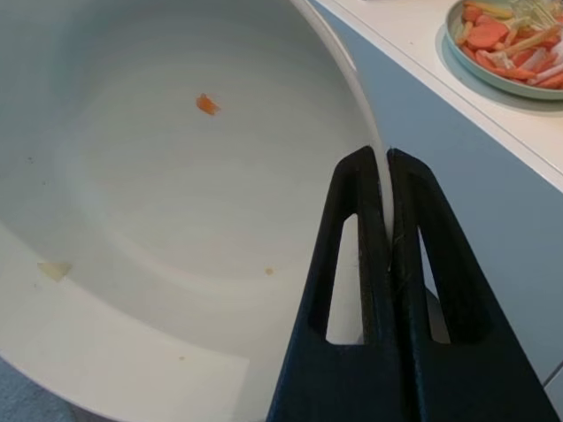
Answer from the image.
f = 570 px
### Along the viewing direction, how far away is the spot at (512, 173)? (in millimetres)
548 mm

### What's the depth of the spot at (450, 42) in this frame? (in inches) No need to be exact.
24 in

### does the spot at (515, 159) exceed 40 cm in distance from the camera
Yep

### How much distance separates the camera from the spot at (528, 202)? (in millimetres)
549 mm

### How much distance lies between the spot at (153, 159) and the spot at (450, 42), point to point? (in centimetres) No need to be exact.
50 cm

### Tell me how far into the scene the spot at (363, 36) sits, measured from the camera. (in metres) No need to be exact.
0.65 m

